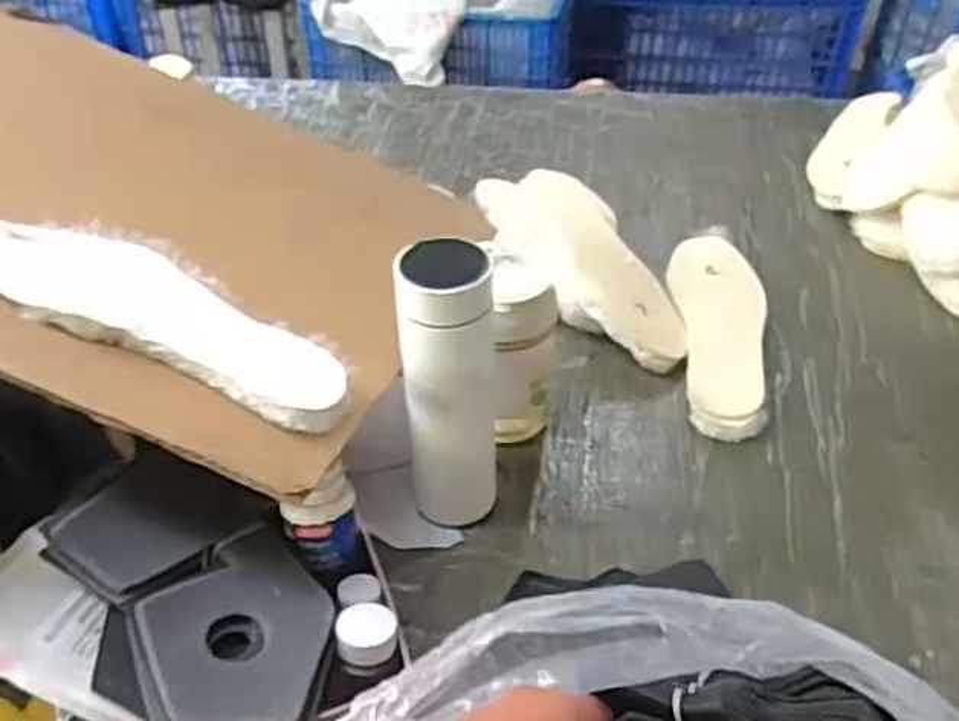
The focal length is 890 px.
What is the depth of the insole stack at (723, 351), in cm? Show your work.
Endpoints: (705, 234), (741, 441)
Real span ≈ 19.3 cm
Span in the image = sqrt((741 - 705)^2 + (441 - 234)^2) = 210 px
Distance = focal length * real span / span in the image = 890 * 19.3 / 210 = 81.8 cm
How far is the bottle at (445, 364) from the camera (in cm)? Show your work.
Endpoints: (440, 238), (456, 528)
Real span ≈ 20.6 cm
Span in the image = sqrt((456 - 440)^2 + (528 - 238)^2) = 290 px
Distance = focal length * real span / span in the image = 890 * 20.6 / 290 = 63.2 cm
